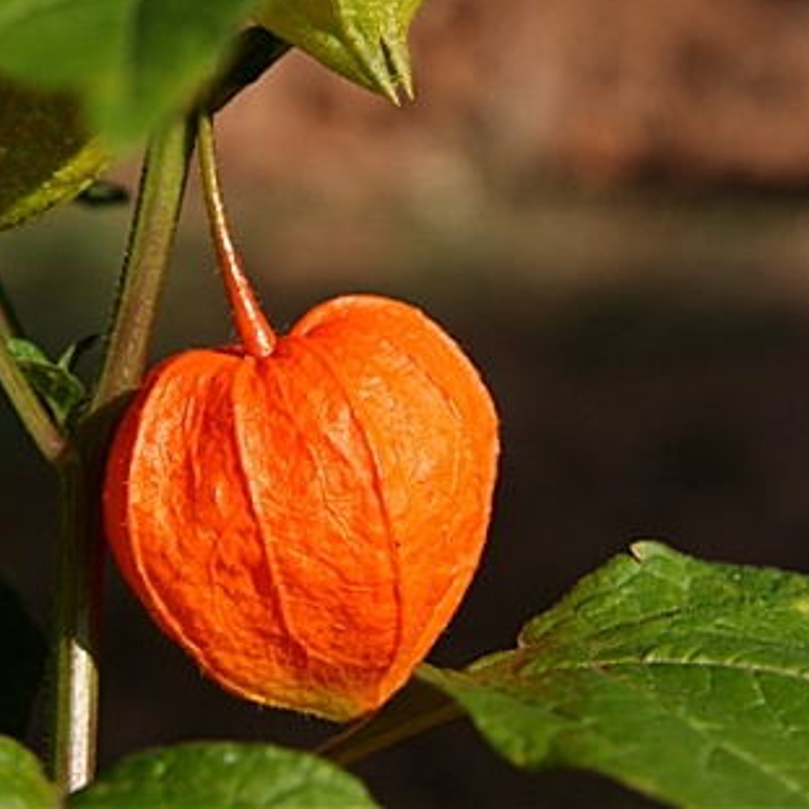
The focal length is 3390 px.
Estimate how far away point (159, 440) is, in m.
0.395
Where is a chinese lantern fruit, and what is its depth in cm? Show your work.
Position in the image: (308, 505)
Edges: (204, 667), (427, 318)
Size in pixels = √((427 − 204)² + (667 − 318)²) = 414 px
Real size ≈ 4.8 cm
Depth = focal length × real size / size in pixels = 3390 × 4.8 / 414 = 39.3 cm
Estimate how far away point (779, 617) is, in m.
0.447
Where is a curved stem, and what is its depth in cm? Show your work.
Position in the image: (92, 461)
Edges: (55, 779), (170, 123)
Size in pixels = √((170 − 55)² + (779 − 123)²) = 666 px
Real size ≈ 8.2 cm
Depth = focal length × real size / size in pixels = 3390 × 8.2 / 666 = 41.7 cm
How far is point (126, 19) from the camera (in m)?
0.305
